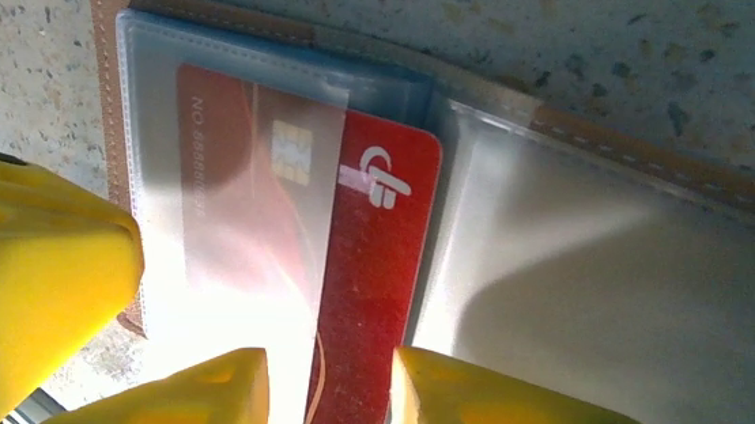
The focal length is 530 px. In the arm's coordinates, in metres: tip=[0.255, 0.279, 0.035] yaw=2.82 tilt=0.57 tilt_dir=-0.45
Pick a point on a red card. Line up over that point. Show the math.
Red card: at (373, 239)
Going straight down, the gripper lands at: (361, 337)
Offset right in the picture ≈ 0.003 m
Offset up in the picture ≈ 0.023 m
Picture right, in the arm's axes = (cos(yaw), sin(yaw)) = (cos(2.82), sin(2.82)) = (-0.949, 0.316)
Picture up, in the arm's axes = (-sin(yaw), cos(yaw)) = (-0.316, -0.949)
Move = offset right * picture right + offset up * picture up = 0.003 * (-0.949, 0.316) + 0.023 * (-0.316, -0.949) = (-0.010, -0.021) m
Target = tip + move = (0.255, 0.279) + (-0.010, -0.021) = (0.245, 0.258) m
Distance to move = sqrt((-0.010)^2 + (-0.021)^2) = 0.023 m
Lined up to begin with (within 0.02 m)? 0.023 >= 0.02, so no
